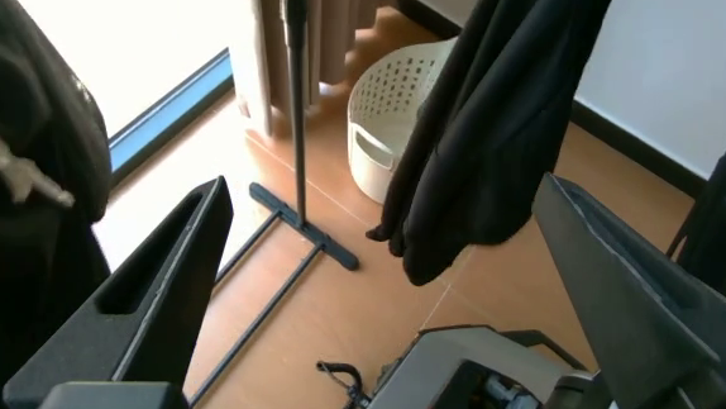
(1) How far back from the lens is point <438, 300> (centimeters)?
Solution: 122.2 cm
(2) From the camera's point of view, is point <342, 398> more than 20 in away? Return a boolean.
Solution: true
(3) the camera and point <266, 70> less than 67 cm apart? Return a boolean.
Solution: false
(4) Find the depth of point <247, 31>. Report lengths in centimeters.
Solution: 98.1 cm
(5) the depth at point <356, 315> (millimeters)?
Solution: 1174 mm
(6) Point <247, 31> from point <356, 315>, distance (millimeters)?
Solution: 804 mm
